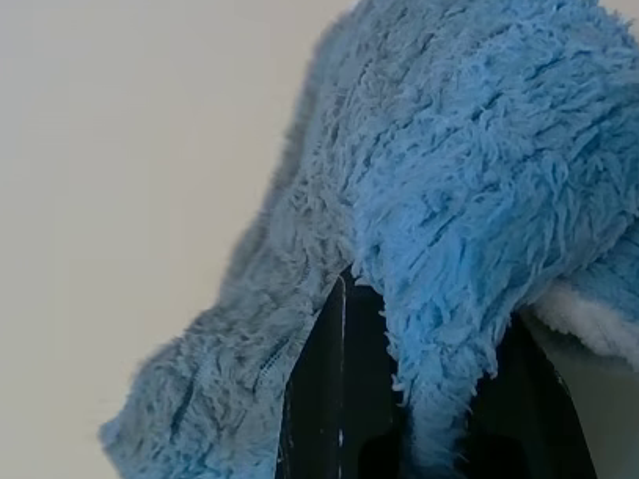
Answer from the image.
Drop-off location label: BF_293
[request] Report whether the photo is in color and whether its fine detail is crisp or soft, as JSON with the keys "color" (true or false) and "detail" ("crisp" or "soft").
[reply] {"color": true, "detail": "soft"}
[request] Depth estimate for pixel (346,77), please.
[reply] 118 millimeters
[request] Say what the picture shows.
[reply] A fluffy blue plush item, possibly a cloth or soft toy, is bunched up around black gripper fingers against a plain pale surface.
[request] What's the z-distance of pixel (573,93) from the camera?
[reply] 89 millimeters
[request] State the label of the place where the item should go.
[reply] BF_293
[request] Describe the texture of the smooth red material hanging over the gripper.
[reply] The material over the gripper is not smooth and red; it is blue with a shaggy, fluffy texture.
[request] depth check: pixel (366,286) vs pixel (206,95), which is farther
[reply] pixel (206,95)
